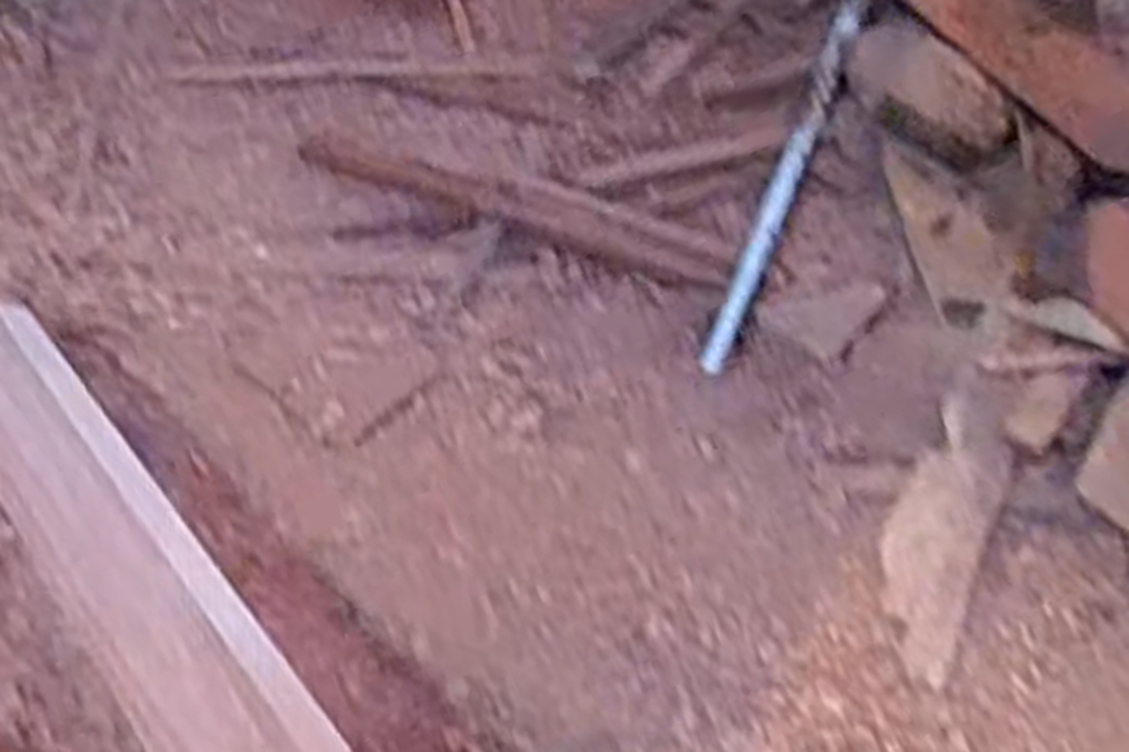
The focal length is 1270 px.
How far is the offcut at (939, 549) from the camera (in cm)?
93.3
